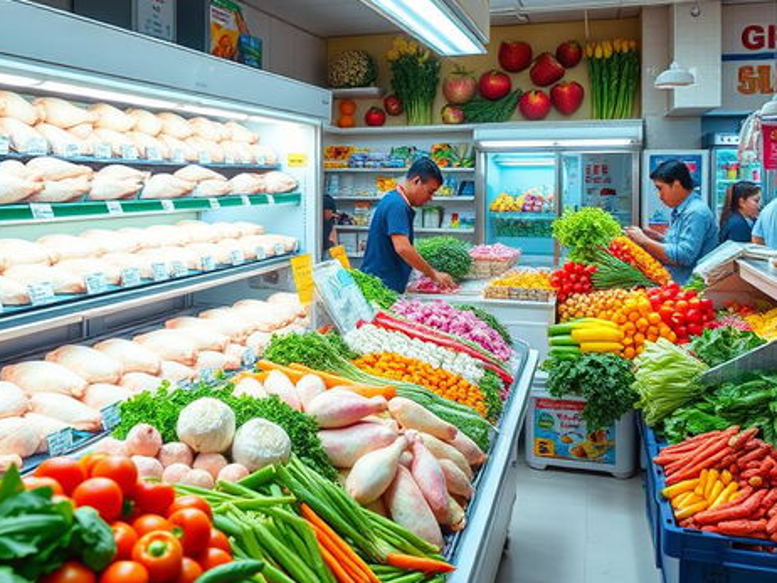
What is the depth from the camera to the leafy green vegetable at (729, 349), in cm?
427.7
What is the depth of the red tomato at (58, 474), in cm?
145.5
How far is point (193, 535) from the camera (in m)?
1.410
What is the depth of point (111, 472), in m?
1.438
